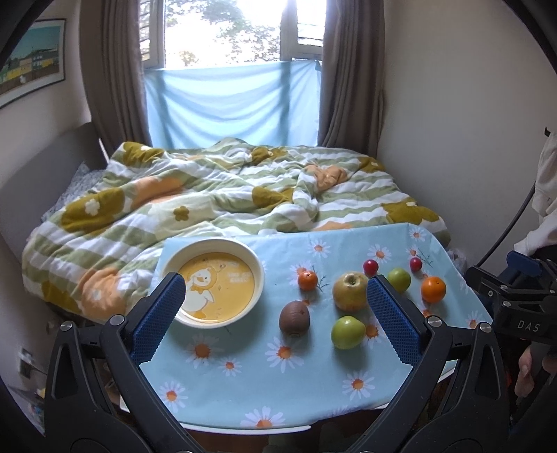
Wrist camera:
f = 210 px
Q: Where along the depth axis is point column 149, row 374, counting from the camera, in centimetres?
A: Point column 149, row 374 sits about 22.7 cm away.
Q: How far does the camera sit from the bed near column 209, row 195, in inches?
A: It's roughly 33.6 in from the lens.
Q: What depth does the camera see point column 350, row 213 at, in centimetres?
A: 84.0 cm.
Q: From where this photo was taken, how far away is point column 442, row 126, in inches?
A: Maybe 30.0 in.
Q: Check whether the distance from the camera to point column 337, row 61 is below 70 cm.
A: Nope.
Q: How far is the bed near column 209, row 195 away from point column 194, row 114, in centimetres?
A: Estimated: 91.3 cm.
